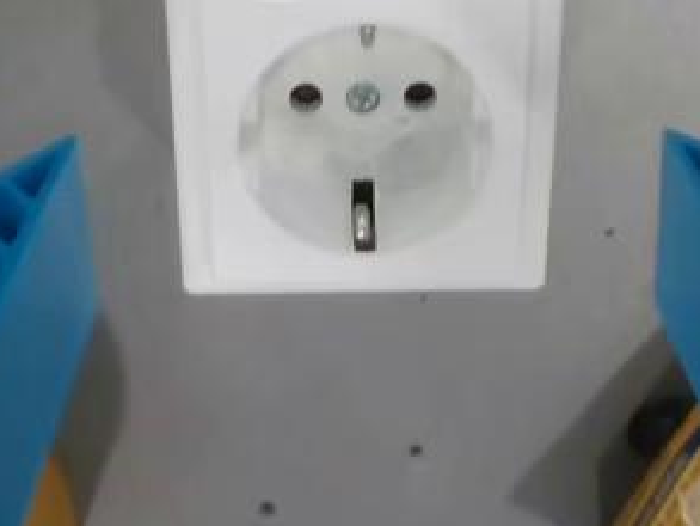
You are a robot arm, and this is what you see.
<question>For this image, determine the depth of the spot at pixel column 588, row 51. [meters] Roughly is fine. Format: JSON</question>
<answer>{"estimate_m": 0.27}</answer>
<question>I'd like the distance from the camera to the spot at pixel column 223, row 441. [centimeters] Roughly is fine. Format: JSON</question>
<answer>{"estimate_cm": 32}</answer>
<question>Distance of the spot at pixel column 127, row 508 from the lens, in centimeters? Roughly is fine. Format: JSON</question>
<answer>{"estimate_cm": 33}</answer>
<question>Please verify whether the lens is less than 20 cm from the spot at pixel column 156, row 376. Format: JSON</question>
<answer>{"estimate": false}</answer>
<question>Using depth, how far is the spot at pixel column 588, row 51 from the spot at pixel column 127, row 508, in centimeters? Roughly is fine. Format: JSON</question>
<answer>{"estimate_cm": 14}</answer>
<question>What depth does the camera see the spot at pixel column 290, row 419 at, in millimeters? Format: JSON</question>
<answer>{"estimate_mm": 315}</answer>
